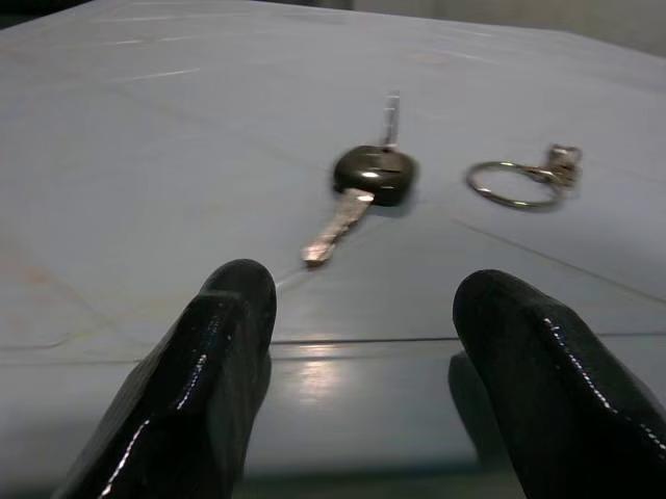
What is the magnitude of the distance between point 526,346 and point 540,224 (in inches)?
5.00

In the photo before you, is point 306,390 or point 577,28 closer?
point 306,390

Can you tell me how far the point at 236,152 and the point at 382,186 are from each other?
0.266ft

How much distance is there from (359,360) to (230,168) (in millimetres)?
122

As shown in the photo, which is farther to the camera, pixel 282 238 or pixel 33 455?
pixel 282 238

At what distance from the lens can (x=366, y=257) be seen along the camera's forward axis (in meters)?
0.15

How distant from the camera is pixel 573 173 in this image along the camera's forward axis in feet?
0.73

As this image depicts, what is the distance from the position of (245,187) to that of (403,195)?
70mm

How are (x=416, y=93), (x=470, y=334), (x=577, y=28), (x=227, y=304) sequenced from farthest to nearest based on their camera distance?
(x=577, y=28) → (x=416, y=93) → (x=470, y=334) → (x=227, y=304)

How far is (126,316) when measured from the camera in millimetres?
119

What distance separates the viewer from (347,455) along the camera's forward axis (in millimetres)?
94

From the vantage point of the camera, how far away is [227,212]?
16.7 centimetres

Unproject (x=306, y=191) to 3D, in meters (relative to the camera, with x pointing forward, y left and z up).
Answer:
(0.187, 0.014, 0.025)

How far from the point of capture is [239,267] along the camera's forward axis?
0.329ft

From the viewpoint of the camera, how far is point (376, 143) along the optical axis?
0.784 feet

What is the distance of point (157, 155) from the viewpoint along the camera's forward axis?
0.20 metres

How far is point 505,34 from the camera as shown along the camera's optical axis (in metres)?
0.71

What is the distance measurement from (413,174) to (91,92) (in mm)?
225

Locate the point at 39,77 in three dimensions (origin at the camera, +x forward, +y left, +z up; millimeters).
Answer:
(290, 208, 120)

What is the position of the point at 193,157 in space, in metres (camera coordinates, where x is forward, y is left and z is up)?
(0.206, 0.071, 0.045)

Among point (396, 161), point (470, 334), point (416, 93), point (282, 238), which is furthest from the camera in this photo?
point (416, 93)

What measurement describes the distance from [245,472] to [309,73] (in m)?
0.34
